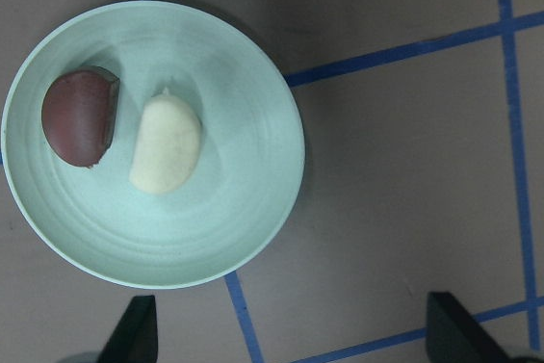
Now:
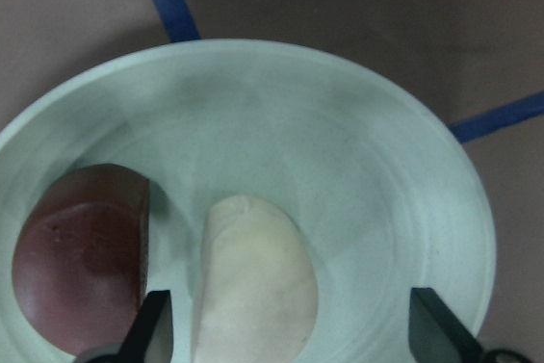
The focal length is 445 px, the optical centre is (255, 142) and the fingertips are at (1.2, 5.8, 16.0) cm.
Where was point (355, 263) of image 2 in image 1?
[234, 150]
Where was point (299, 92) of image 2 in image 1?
[203, 40]
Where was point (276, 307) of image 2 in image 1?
[174, 143]
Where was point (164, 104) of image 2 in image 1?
[132, 37]
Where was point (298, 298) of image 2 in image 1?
[187, 141]
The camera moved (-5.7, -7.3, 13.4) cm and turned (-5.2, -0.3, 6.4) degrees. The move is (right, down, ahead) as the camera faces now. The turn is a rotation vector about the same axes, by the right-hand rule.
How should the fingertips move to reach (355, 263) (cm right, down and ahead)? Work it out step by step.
Same point in image 1: (234, 150)
Lens distortion: small
Without the rotation = (234, 150) rotated by (5.2, 0.3, -6.4) degrees = (235, 112)
Parallax in y = 112 - 263 = -151 px
Pixels from centre = 112 - 142 = -30 px
Depth = (focal length * move down - pixels from centre * move ahead) / parallax = (445 * (-7.3) - (-30) * 13.4) / (-151) = (-3248.5 - (-402)) / (-151) = -2846.5 / (-151) = 18.9 cm
Right of the camera = (x - centre x) * depth / focal length = (355 - 255) * 18.9 / 445 = 4.2 cm
Down from the camera = (y - centre y) * depth / focal length = (263 - 142) * 18.9 / 445 = 5.1 cm
From the fingertips = (right, down, depth) - fingertips = (4.2, 5.1, 18.9) - (1.2, 5.8, 16.0) = (3.0, -0.7, 2.9) cm
Between the fingers? no
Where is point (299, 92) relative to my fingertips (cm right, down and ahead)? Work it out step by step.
Same point in image 1: (203, 40)
Lens distortion: small
Without the rotation = (203, 40) rotated by (5.2, 0.3, -6.4) degrees = (190, 3)
Parallax in x = 190 - 299 = -109 px
Pixels from centre = 190 - 255 = -65 px
Depth = (focal length * move right - pixels from centre * move ahead) / parallax = (445 * (-5.7) - (-65) * 13.4) / (-109) = (-2536.5 - (-871)) / (-109) = -1665.5 / (-109) = 15.3 cm
Right of the camera = (x - centre x) * depth / focal length = (299 - 255) * 15.3 / 445 = 1.5 cm
Down from the camera = (y - centre y) * depth / focal length = (92 - 142) * 15.3 / 445 = -1.7 cm
From the fingertips = (right, down, depth) - fingertips = (1.5, -1.7, 15.3) - (1.2, 5.8, 16.0) = (0.3, -7.5, -0.7) cm
Between the fingers? no
